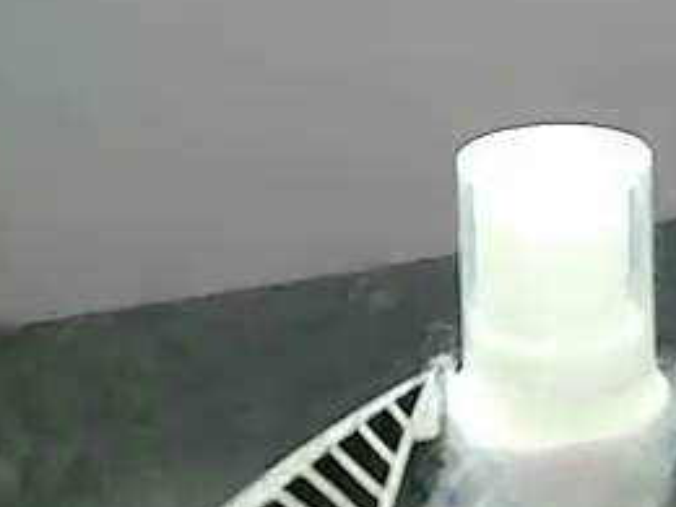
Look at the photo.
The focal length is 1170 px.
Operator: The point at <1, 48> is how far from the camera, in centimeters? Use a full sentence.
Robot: The camera sees the point at <1, 48> at a depth of 45.6 cm.
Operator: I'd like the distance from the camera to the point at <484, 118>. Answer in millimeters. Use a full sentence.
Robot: The estimated depth of the point at <484, 118> from the camera is 520 mm.
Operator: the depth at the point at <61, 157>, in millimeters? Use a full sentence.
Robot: From where the picture was taken, the point at <61, 157> is about 489 mm away.
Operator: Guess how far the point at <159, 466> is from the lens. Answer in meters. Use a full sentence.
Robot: The camera sees the point at <159, 466> at a depth of 0.466 m.
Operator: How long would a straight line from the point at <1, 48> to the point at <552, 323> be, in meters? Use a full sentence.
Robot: A string stretched from the point at <1, 48> to the point at <552, 323> would measure 0.382 m.
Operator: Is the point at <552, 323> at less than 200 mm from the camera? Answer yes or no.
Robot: yes
